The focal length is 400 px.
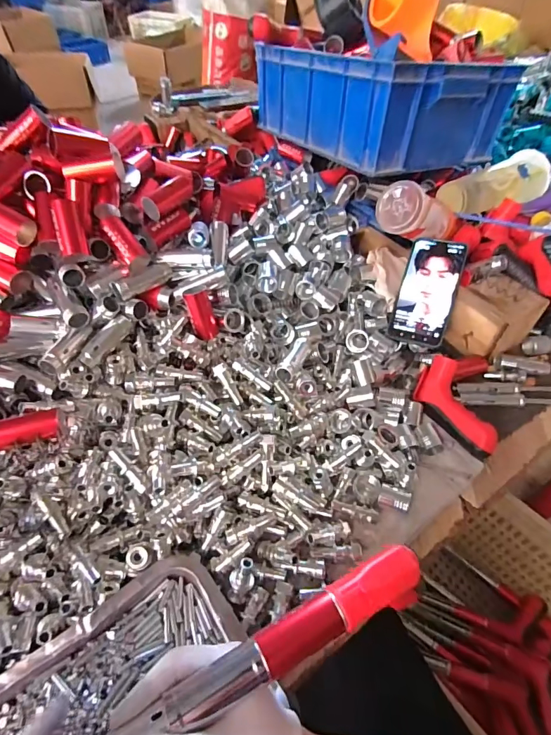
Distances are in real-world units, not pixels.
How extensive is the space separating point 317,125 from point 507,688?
1.061 m

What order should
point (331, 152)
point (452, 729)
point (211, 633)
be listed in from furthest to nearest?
point (331, 152)
point (452, 729)
point (211, 633)

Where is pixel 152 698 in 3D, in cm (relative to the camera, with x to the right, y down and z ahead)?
(-7.9, 21.2, 25.3)

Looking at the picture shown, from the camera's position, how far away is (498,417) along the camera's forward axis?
1.744 feet

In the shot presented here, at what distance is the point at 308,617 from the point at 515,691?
2.350 ft

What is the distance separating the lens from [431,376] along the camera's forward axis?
52.7 cm

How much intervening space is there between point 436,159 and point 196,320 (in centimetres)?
49.8

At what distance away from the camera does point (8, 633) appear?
329 mm

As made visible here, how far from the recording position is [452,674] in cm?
73.8

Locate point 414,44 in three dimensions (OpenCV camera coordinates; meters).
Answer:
(0.198, -0.460, 0.564)

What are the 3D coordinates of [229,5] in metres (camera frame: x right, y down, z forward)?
(-0.239, -1.881, 2.053)

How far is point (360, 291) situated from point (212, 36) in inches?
92.76

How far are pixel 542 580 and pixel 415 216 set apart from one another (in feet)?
2.509

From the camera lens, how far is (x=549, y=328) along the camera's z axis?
585 mm

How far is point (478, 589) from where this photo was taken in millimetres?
908

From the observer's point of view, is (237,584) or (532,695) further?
(532,695)

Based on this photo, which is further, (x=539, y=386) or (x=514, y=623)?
(x=514, y=623)

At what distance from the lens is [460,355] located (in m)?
0.582

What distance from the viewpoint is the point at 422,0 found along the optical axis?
53.5 centimetres

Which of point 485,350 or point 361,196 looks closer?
point 485,350

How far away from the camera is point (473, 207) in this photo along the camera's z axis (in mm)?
670

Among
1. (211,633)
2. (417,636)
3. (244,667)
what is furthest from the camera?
(417,636)

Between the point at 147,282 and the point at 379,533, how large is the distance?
0.392 metres
